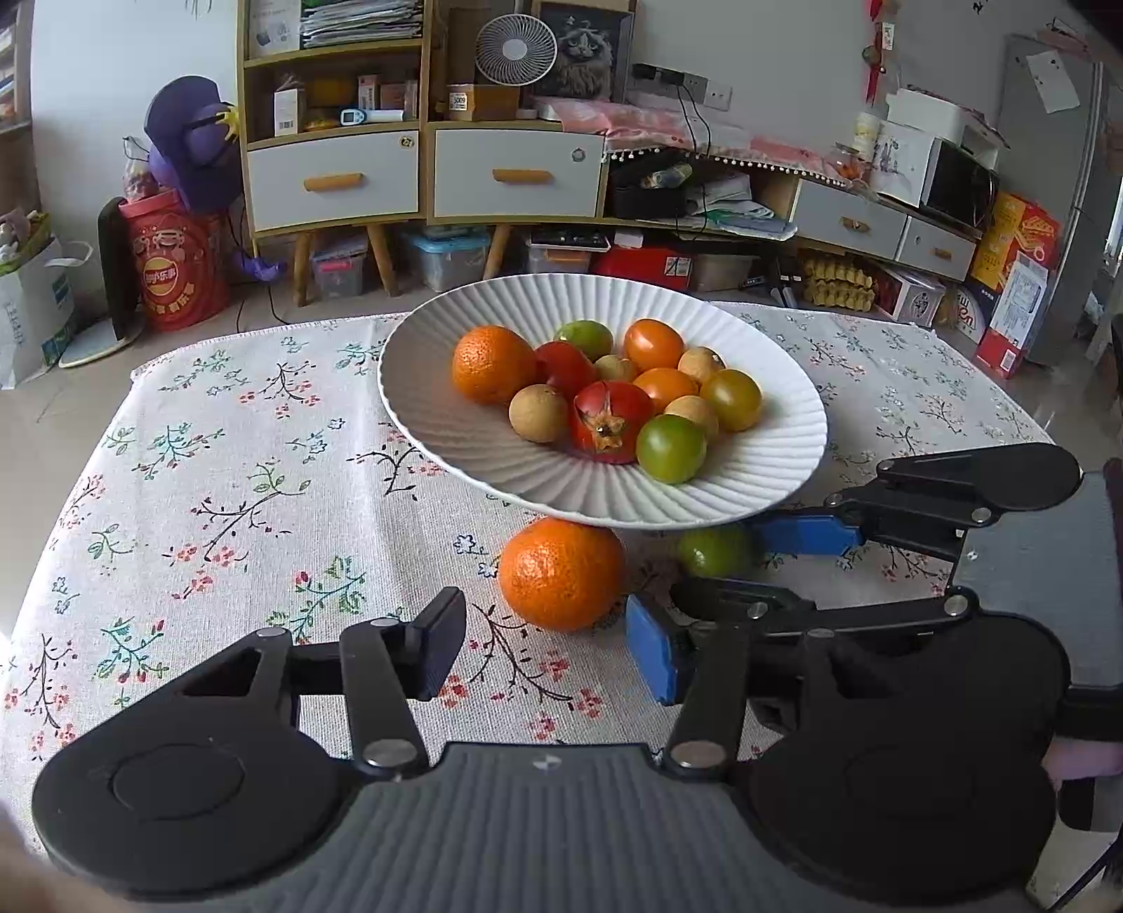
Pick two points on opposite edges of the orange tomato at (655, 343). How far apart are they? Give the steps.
Real size: about 3.0 cm
Endpoints: (625, 347), (682, 341)
Apparent size = sqrt((682 - 625)^2 + (347 - 341)^2) = 57 px
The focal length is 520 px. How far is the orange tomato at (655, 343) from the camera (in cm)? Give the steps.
Depth = focal length * real size / apparent size = 520 * 3.0 / 57 = 27.4 cm
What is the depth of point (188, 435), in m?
0.24
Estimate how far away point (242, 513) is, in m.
0.20
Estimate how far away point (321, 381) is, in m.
0.28
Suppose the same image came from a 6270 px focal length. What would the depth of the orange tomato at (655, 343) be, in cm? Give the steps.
Depth = focal length * real size / apparent size = 6270 * 3.0 / 57 = 330.0 cm
